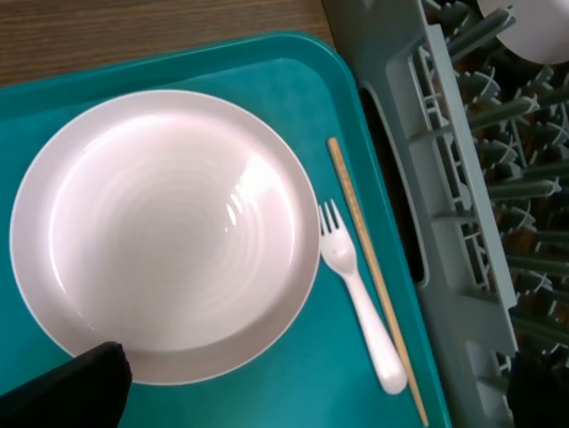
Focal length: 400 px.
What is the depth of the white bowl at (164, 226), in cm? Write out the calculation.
True span ≈ 18.5 cm
Edges: (25, 176), (307, 293)
Span in the image = √((307 − 25)² + (293 − 176)²) = 305 px
Distance from the camera = focal length × true span ÷ span in the image = 400 × 18.5 ÷ 305 = 24.3 cm
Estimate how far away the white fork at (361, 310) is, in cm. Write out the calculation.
True span ≈ 15.6 cm
Edges: (319, 206), (396, 393)
Span in the image = √((396 − 319)² + (393 − 206)²) = 202 px
Distance from the camera = focal length × true span ÷ span in the image = 400 × 15.6 ÷ 202 = 30.9 cm
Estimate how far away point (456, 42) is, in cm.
26.6
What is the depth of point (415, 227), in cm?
28.0
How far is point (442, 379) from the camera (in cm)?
31.5
